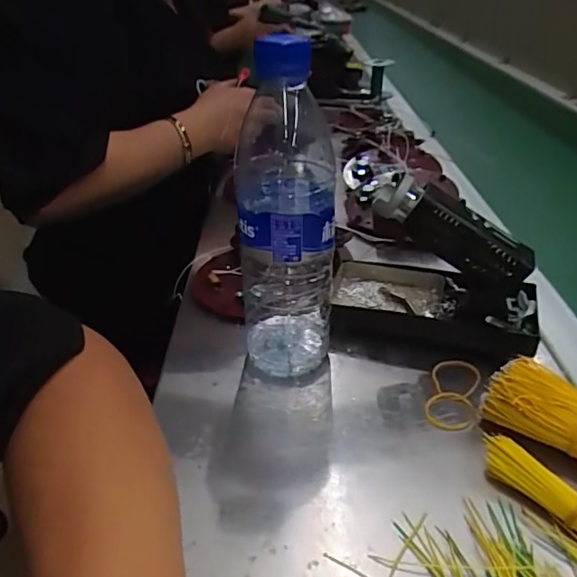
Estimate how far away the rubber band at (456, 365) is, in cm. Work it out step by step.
Edges: (431, 378), (481, 378)
Real span ≈ 3.6 cm
Apparent span = 481 − 431 = 50 px
Focal length ≈ 530 px
Depth = focal length × real span ÷ apparent span = 530 × 3.6 ÷ 50 = 38.2 cm
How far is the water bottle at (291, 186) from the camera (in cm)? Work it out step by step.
Edges: (286, 33), (286, 379)
Real span ≈ 23.5 cm
Apparent span = 379 − 33 = 346 px
Depth = focal length × real span ÷ apparent span = 530 × 23.5 ÷ 346 = 36.0 cm
